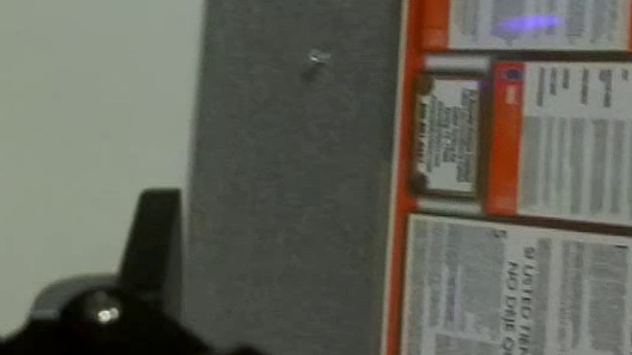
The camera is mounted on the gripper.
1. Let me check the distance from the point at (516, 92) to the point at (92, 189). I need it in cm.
about 31.1 cm
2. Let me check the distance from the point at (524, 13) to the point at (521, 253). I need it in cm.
about 13.0 cm
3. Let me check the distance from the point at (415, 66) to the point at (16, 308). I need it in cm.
about 36.5 cm
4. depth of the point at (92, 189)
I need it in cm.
about 62.8 cm
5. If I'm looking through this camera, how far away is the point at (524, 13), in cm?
about 48.0 cm
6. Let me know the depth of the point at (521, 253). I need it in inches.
about 19.2 in
